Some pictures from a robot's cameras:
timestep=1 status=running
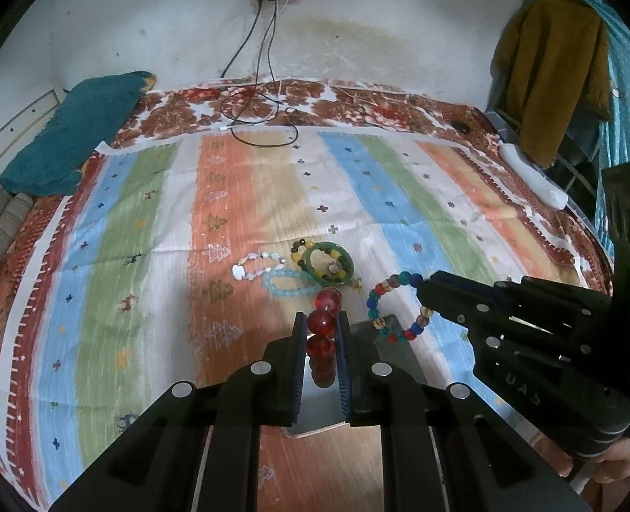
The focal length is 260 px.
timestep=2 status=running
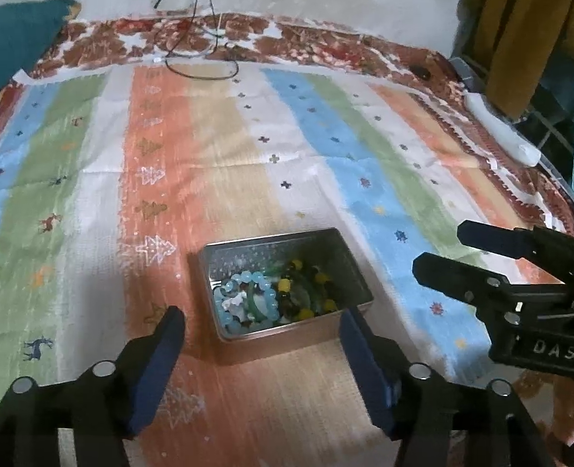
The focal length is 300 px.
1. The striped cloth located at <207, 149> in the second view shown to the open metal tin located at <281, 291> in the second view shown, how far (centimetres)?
around 26.3 cm
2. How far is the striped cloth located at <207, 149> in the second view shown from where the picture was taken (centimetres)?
around 43.4 cm
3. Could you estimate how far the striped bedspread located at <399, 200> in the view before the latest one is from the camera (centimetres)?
around 49.8 cm
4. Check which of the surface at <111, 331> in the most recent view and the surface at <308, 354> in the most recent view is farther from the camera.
the surface at <308, 354> in the most recent view
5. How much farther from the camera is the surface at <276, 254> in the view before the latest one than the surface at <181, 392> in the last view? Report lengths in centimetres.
15.4 cm
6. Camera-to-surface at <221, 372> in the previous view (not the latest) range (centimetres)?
around 24.2 cm
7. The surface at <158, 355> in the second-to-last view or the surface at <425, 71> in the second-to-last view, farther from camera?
the surface at <425, 71> in the second-to-last view
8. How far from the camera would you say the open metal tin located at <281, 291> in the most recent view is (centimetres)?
around 28.4 cm
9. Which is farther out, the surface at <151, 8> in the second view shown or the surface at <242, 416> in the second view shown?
the surface at <151, 8> in the second view shown
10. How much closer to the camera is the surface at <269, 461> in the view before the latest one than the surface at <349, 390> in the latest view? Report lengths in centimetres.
6.1 cm
